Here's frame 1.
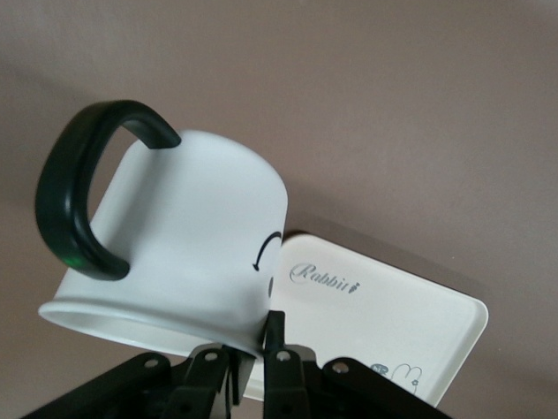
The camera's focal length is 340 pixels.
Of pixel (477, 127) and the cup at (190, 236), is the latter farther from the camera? No.
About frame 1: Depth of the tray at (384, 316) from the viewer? Approx. 42.8 cm.
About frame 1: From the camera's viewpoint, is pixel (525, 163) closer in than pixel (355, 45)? No.
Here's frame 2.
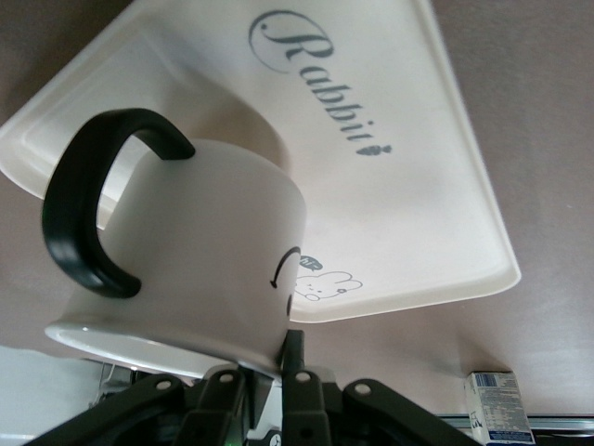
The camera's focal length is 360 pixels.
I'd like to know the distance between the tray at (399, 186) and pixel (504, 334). Approx. 33.5 cm.
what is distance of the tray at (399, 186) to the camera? Approx. 20.3 cm.
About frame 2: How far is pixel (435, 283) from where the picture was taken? Approx. 31.0 cm.
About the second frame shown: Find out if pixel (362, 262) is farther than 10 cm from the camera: Yes.
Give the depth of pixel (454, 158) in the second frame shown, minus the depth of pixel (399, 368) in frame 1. -27.1 cm.
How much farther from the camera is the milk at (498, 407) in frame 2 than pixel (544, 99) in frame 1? 19.1 cm.
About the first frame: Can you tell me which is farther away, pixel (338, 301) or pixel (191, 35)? Pixel (338, 301).
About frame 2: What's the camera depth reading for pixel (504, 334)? Approx. 43.2 cm.
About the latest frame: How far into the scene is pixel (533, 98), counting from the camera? Approx. 15.3 cm.
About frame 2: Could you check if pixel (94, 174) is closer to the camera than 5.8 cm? No.
